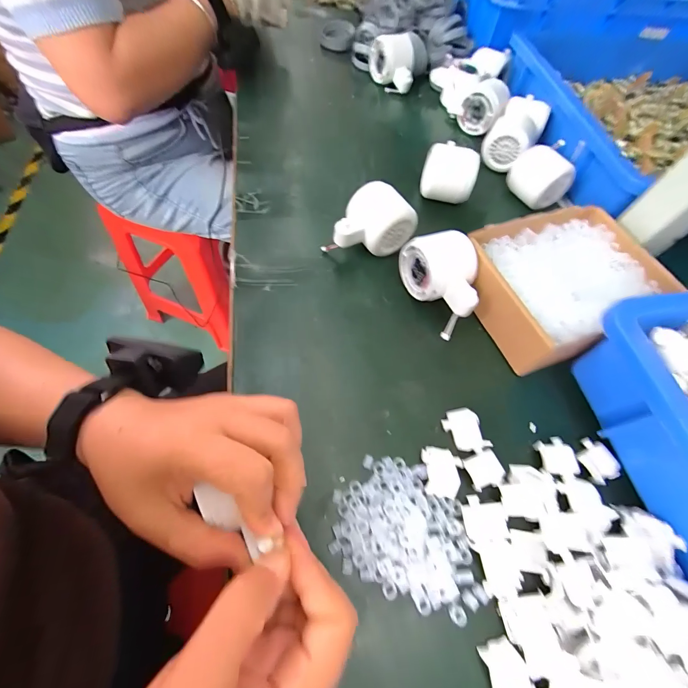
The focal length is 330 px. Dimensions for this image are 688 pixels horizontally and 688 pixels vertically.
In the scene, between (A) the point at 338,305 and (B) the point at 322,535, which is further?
(A) the point at 338,305

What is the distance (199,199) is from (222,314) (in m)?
0.446

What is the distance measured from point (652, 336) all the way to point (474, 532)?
19.3 cm

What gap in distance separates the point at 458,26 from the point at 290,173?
0.438 m

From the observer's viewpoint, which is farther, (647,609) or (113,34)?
(113,34)

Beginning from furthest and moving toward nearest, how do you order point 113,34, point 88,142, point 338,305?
point 88,142
point 113,34
point 338,305

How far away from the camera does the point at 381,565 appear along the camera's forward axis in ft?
0.705

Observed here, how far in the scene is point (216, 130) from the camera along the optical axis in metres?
0.625

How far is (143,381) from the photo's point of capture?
0.782 feet

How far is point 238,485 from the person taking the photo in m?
0.160

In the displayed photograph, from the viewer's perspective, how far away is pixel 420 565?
22.0cm

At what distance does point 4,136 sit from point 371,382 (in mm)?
1912

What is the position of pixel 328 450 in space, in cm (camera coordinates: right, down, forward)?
(-1.2, 8.2, 25.6)

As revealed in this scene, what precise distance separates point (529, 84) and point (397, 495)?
0.614m

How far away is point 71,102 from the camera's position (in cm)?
50.8

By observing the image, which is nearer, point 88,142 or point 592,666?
point 592,666

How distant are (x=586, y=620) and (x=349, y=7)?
99.4 cm

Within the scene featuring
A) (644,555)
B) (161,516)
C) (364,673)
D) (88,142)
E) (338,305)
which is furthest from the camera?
(88,142)

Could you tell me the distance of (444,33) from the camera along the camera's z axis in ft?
1.890

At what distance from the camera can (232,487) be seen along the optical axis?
0.525ft

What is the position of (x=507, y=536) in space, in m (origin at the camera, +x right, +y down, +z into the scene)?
(0.113, 0.133, 0.229)

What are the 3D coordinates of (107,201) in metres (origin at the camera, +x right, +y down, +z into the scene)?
(-0.460, -0.277, 0.645)

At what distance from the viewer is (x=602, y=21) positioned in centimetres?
53.6
